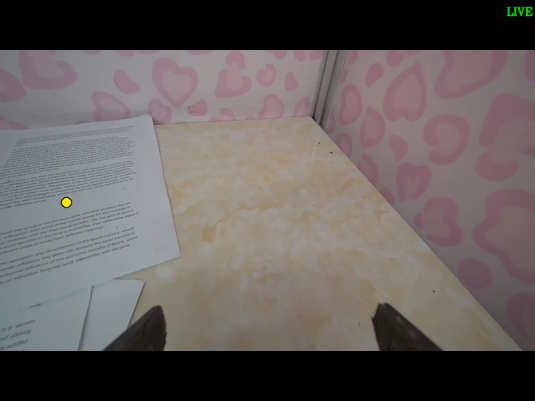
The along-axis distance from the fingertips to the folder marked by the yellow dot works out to 152 millimeters.
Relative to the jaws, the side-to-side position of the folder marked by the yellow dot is 227 millimeters to the left.
